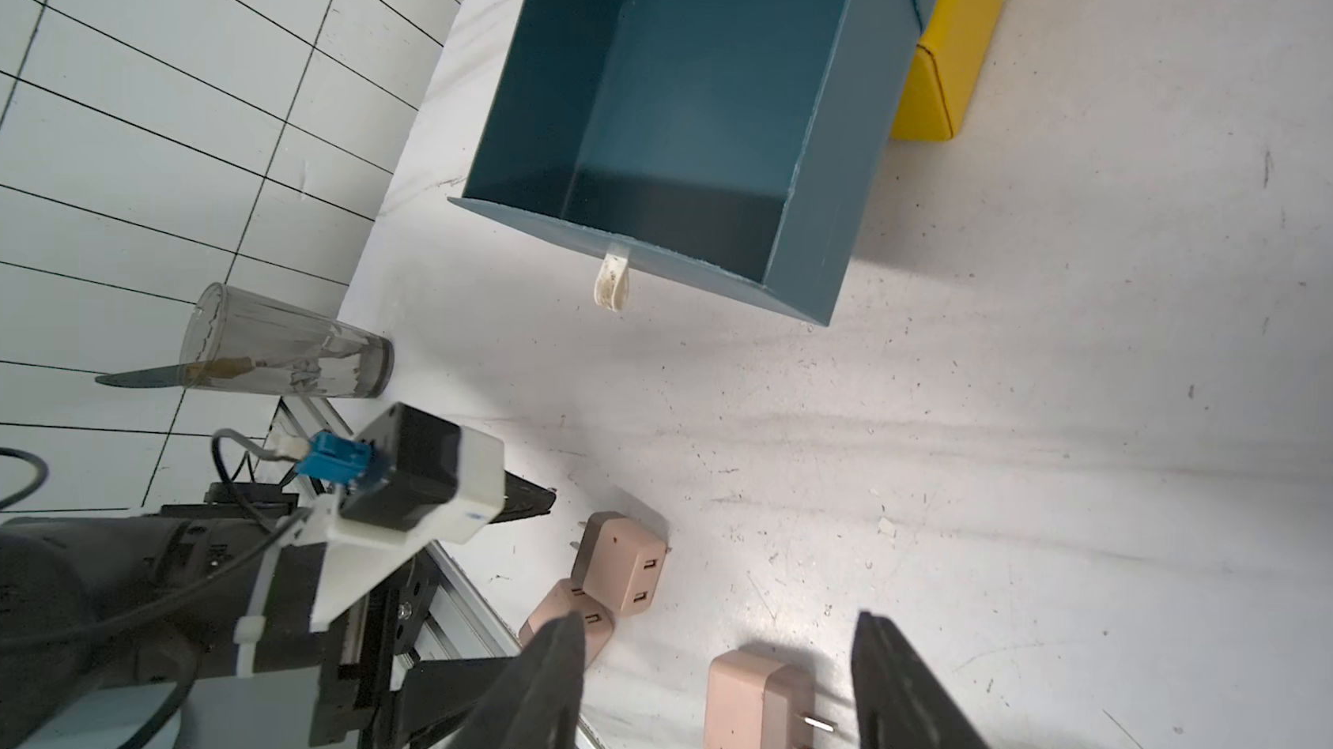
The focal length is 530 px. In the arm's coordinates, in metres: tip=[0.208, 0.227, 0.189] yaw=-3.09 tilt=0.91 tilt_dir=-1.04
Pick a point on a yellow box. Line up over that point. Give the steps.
Yellow box: pixel (955, 39)
Spot straight below the gripper: (924, 576)
Gap right in the image ≈ 0.048 m
Gap up in the image ≈ 0.211 m
Image right, in the arm's axes = (cos(yaw), sin(yaw)) = (cos(-3.09), sin(-3.09)) = (-0.999, -0.052)
Image up, in the arm's axes = (-sin(yaw), cos(yaw)) = (0.052, -0.999)
Move = gap right × image right + gap up × image up = 0.048 × (-0.999, -0.052) + 0.211 × (0.052, -0.999) = (-0.037, -0.213) m
Goal = tip + move = (0.208, 0.227) + (-0.037, -0.213) = (0.171, 0.014) m
Distance to move = √((-0.037)² + (-0.213)²) = 0.216 m
Lined up to begin with (within 0.02 m)? 0.216 ≥ 0.02, so no
